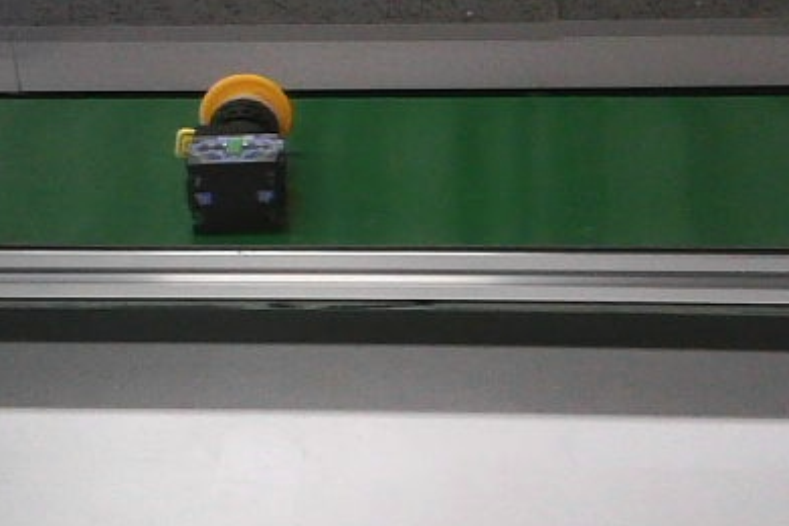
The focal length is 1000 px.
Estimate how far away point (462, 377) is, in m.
0.40
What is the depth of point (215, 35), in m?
0.69
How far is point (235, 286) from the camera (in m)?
0.37
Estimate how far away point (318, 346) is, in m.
0.42
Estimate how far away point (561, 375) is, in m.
0.40
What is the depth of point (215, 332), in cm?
42.9
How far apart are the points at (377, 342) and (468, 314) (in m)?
0.04
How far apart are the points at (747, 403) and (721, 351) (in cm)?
3.4
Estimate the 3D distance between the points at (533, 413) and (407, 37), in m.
0.36
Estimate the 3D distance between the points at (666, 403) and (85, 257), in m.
0.23
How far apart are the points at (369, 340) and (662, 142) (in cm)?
15.3
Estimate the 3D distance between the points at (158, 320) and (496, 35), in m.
0.34
